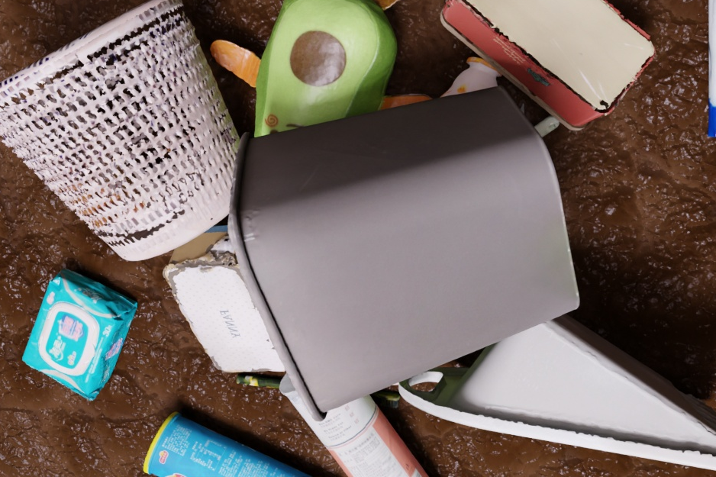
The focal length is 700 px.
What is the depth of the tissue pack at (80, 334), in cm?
79.4
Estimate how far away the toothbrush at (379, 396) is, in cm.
77.3
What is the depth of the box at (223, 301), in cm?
70.5
